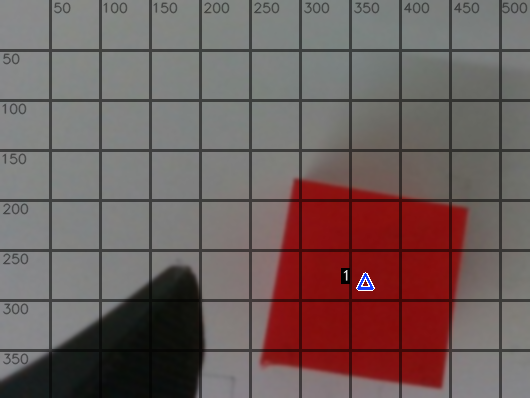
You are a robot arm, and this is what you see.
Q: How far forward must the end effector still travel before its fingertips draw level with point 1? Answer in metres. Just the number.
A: 0.047
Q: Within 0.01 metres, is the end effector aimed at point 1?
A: No
